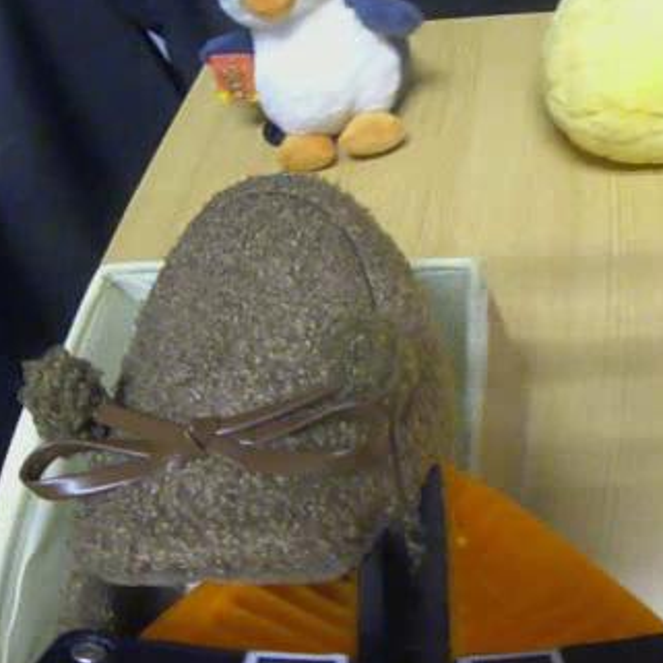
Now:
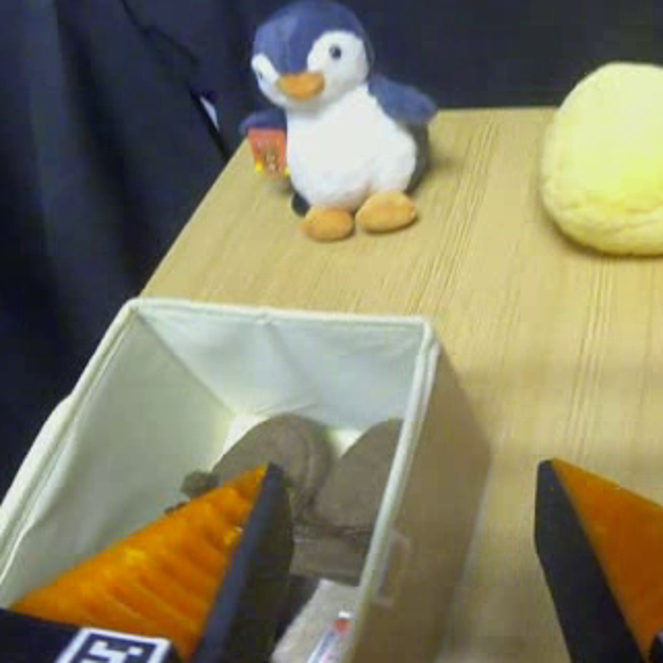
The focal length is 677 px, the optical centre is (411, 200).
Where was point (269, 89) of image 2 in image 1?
[233, 8]
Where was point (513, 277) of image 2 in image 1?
[521, 197]
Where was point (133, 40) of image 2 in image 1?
out of view
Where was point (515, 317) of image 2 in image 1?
[530, 239]
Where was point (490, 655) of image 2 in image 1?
hidden
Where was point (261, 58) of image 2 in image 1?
out of view
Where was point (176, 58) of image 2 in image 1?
out of view
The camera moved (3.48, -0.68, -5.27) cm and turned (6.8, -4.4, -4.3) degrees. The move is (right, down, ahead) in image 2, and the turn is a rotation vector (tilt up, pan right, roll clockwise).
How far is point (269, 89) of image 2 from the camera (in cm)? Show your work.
Match in image 1: (233, 8)
Lens distortion: too large to triangulate
Depth by eye ≈ 52.5 cm
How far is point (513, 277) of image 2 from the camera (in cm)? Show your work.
Match in image 1: (521, 197)
Lens distortion: too large to triangulate
Depth by eye ≈ 52.0 cm
